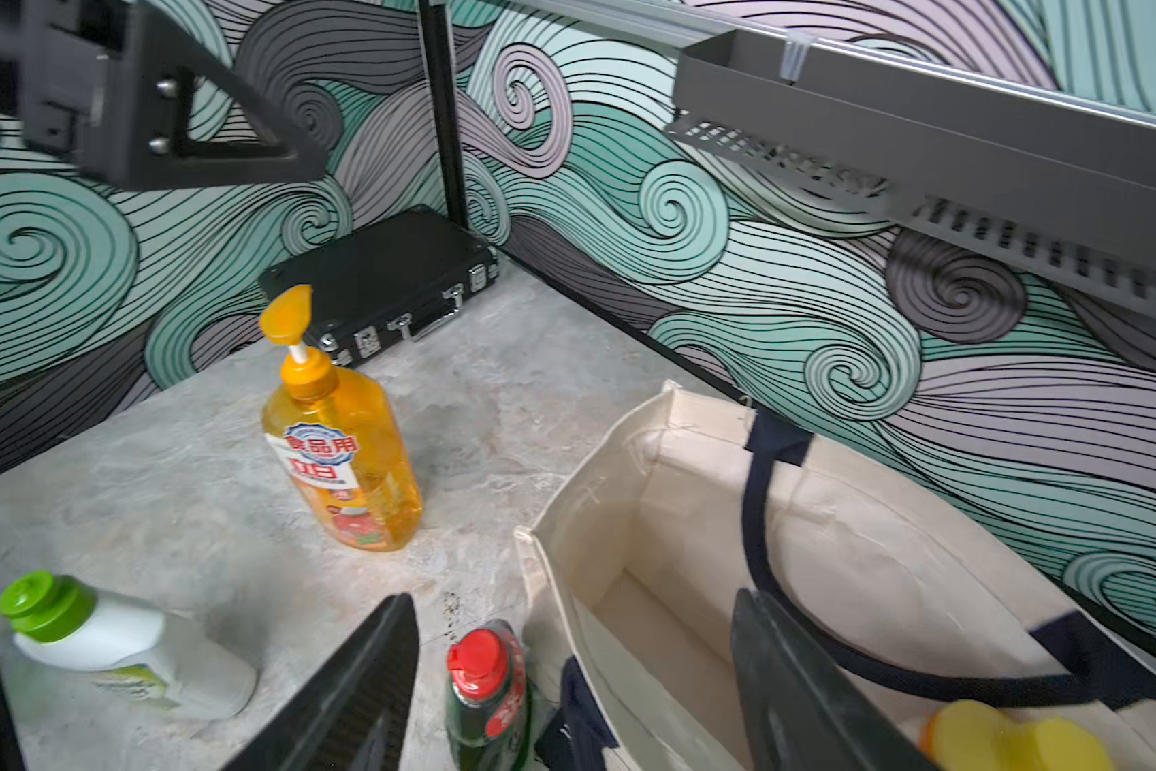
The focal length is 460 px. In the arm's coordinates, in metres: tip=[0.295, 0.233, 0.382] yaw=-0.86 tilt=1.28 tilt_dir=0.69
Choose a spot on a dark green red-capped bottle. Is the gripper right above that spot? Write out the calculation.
Dark green red-capped bottle: pixel (485, 689)
Spot straight below the gripper: below the image
Error right in the image ≈ -0.028 m
Error up in the image ≈ 0.030 m
Image right, in the arm's axes = (cos(yaw), sin(yaw)) = (cos(-0.86), sin(-0.86)) = (0.652, -0.758)
Image up, in the arm's axes = (-sin(yaw), cos(yaw)) = (0.758, 0.652)
Move = error right · image right + error up · image up = -0.028 · (0.652, -0.758) + 0.030 · (0.758, 0.652) = (0.004, 0.041) m
Goal = tip + move = (0.295, 0.233) + (0.004, 0.041) = (0.299, 0.274) m
Distance to move = √(0.004² + 0.041²) = 0.041 m
Lined up (within 0.02 m)? 0.041 ≥ 0.02, so no
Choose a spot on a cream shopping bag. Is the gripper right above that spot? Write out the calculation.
Cream shopping bag: pixel (672, 513)
Spot straight below the gripper: below the image
Error right in the image ≈ 0.103 m
Error up in the image ≈ 0.157 m
Image right, in the arm's axes = (cos(yaw), sin(yaw)) = (cos(-0.86), sin(-0.86)) = (0.652, -0.758)
Image up, in the arm's axes = (-sin(yaw), cos(yaw)) = (0.758, 0.652)
Move = error right · image right + error up · image up = 0.103 · (0.652, -0.758) + 0.157 · (0.758, 0.652) = (0.186, 0.024) m
Goal = tip + move = (0.295, 0.233) + (0.186, 0.024) = (0.481, 0.257) m
Distance to move = √(0.186² + 0.024²) = 0.188 m
Lined up (within 0.02 m)? 0.188 ≥ 0.02, so no
